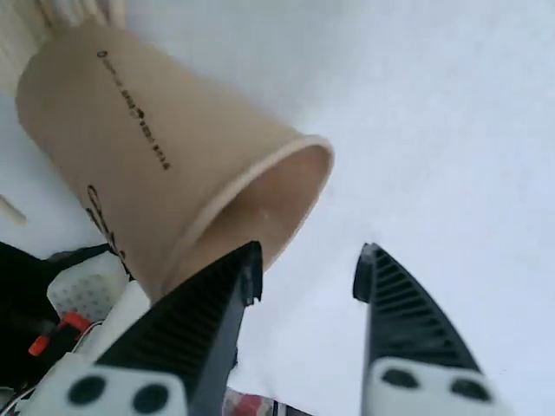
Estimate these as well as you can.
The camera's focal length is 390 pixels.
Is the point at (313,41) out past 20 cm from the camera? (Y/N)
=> N.
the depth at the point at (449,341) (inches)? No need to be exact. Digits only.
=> 3
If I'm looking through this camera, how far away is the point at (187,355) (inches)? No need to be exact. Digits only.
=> 3
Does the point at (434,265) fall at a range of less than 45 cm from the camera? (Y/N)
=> Y.
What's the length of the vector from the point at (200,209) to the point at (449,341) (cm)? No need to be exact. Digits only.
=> 7
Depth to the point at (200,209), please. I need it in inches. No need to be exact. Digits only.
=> 4
